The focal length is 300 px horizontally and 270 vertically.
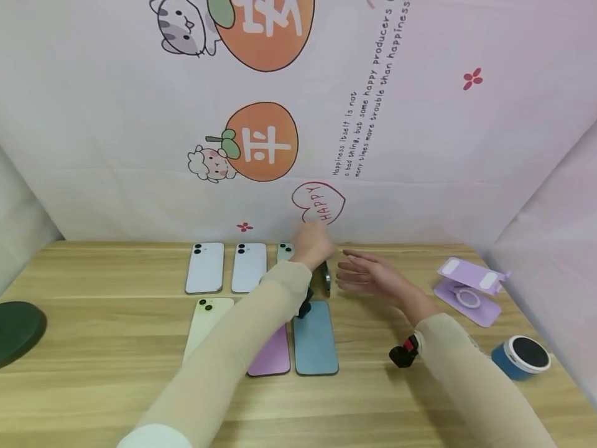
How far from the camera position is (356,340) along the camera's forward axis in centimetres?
52.1

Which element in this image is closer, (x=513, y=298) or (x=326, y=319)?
(x=326, y=319)

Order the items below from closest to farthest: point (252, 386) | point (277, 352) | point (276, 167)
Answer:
point (252, 386), point (277, 352), point (276, 167)

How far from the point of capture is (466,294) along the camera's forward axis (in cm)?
62.4

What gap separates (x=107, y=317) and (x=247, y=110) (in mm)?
460

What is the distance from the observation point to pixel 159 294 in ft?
1.855

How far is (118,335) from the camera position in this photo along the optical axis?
0.498 m

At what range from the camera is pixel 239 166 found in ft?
1.750

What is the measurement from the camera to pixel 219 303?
0.553m

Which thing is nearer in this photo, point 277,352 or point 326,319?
point 277,352

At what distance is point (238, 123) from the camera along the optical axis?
47.3 cm

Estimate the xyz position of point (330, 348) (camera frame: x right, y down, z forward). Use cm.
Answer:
(5.4, 23.6, 50.3)

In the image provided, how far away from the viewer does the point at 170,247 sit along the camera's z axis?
65.7 centimetres

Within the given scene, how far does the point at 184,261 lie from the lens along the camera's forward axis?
63.1 cm

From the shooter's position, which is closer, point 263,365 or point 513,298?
point 263,365

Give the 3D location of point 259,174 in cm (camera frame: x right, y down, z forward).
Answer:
(-7.3, -10.2, 55.0)

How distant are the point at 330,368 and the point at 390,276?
19.2 centimetres

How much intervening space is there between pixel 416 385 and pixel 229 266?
1.362ft

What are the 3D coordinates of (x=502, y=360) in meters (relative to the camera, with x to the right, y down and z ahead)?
(0.344, 0.256, 0.502)

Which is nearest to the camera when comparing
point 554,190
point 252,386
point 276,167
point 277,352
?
point 252,386

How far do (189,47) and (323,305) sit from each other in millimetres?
510

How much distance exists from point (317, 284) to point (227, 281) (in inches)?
7.23

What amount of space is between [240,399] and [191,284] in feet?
0.841
